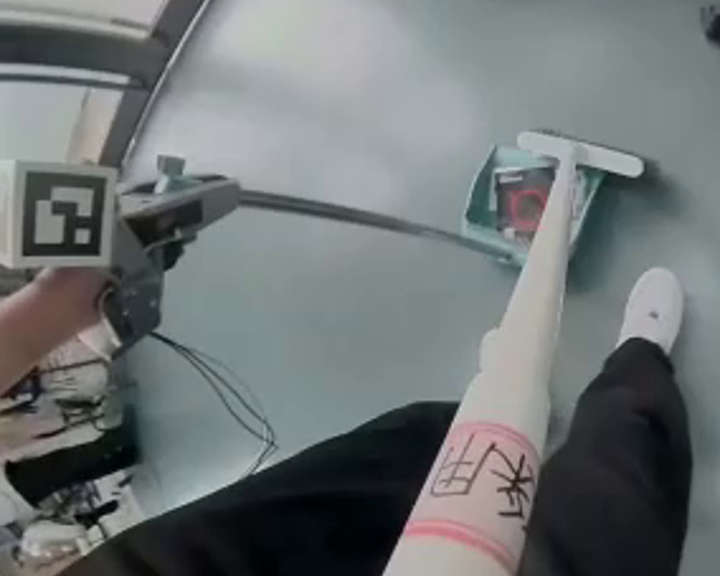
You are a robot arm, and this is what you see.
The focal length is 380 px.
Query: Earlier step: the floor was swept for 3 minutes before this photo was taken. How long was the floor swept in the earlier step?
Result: 3 minutes
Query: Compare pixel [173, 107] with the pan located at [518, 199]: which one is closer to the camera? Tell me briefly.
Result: The pan located at [518, 199] sits closer.
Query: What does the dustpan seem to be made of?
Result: Teal plastic
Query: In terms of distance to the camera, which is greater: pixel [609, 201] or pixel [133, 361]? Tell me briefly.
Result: Pixel [133, 361] is more distant.
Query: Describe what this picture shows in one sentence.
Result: A person in dark trousers and white shoes is using a white broom and a teal dustpan with some litter in it, with a gripper device on one arm.
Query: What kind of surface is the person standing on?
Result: They are standing on a smooth, grey-green indoor floor.
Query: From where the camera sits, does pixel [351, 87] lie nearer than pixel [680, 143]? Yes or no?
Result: no
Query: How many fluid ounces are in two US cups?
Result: There are 16 US fluid ounces in two US cups.
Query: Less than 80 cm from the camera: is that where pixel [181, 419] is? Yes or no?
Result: no
